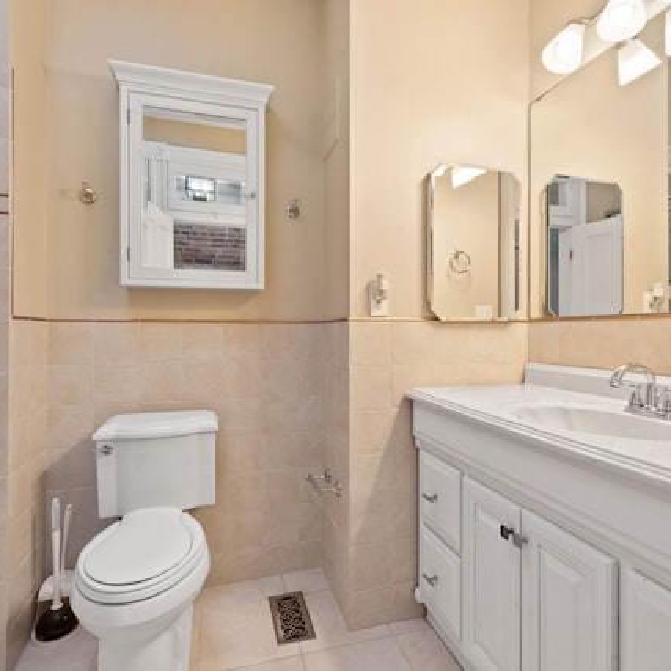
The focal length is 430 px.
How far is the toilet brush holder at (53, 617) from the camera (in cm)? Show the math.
Edge pixels: (35, 622), (78, 622)
Real size ~ 15.5 cm
Apparent size = 78 - 35 = 43 px
Depth = focal length * real size / apparent size = 430 * 15.5 / 43 = 155.0 cm
